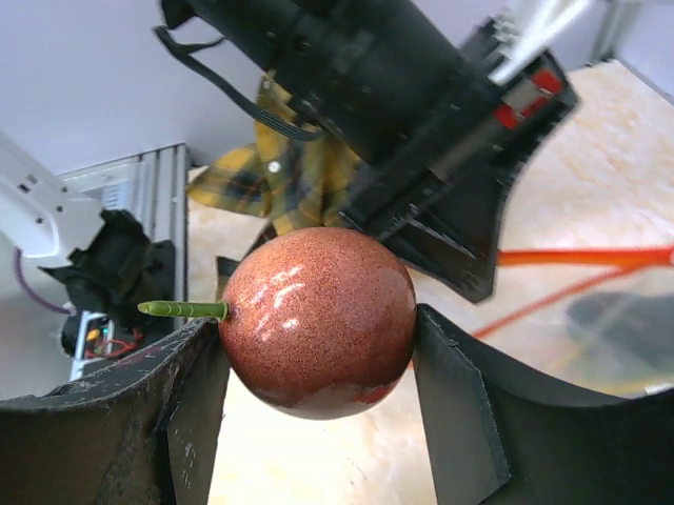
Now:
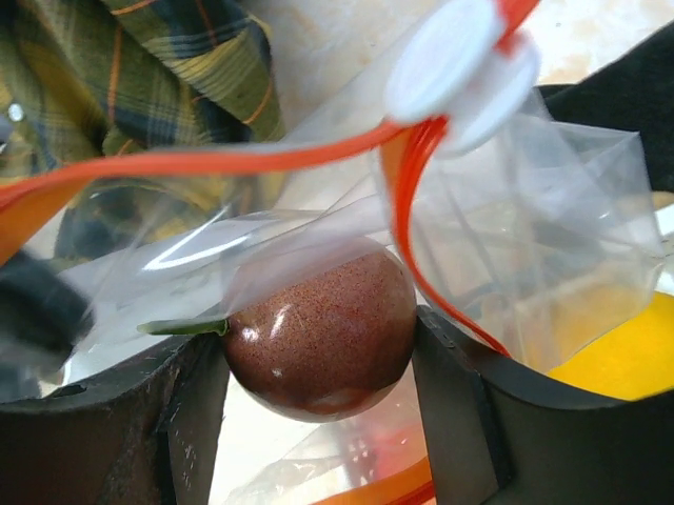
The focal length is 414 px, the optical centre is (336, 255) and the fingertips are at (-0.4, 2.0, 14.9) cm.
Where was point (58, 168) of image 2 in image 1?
[292, 212]
